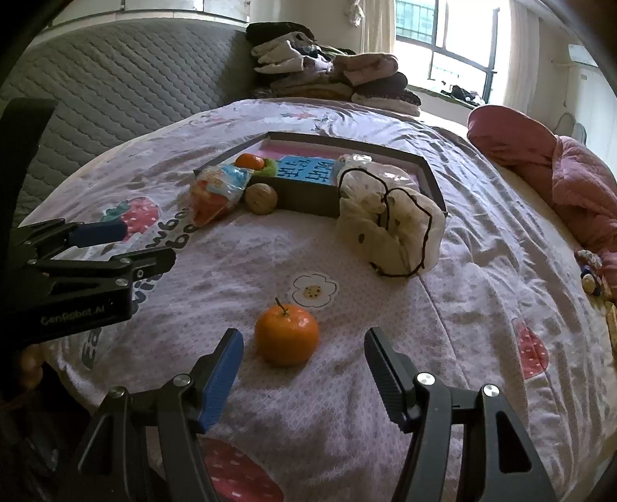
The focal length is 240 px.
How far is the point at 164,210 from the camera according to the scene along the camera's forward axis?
251 mm

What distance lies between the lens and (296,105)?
2.608ft

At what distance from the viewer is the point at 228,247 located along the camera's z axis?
203 millimetres

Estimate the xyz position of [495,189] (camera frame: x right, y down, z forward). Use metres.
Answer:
(0.399, -0.141, 0.384)

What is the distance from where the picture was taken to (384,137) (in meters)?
0.54

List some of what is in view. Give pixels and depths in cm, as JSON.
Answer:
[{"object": "loose orange", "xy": [286, 334], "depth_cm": 12.3}]

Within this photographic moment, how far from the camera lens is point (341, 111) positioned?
742 mm

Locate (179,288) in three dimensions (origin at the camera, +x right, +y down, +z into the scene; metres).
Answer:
(-0.102, 0.028, 0.168)

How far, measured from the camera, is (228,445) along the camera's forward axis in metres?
0.09

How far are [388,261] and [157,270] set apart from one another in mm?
168

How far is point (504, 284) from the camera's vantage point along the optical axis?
18.2 cm

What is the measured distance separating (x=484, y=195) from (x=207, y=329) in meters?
0.48

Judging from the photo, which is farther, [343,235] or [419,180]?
[419,180]

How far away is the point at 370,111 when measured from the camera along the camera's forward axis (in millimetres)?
804

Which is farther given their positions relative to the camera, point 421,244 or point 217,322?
point 421,244

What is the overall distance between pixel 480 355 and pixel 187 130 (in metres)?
0.77

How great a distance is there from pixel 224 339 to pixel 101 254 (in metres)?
0.22

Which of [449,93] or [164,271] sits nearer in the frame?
[164,271]
